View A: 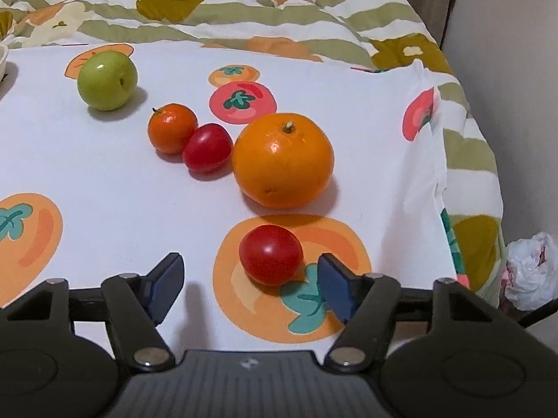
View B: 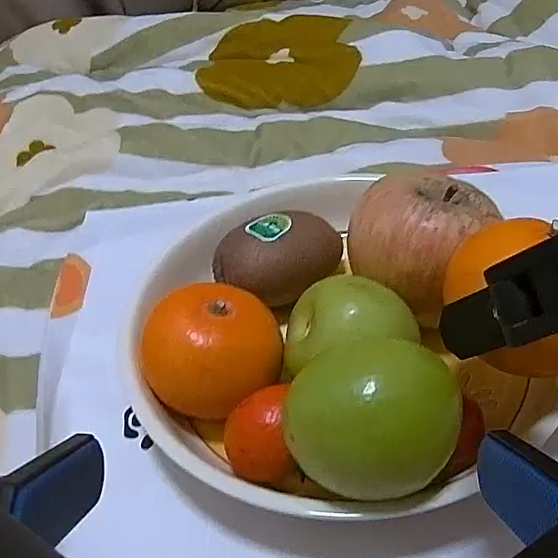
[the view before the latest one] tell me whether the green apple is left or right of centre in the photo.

left

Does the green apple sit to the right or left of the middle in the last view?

right

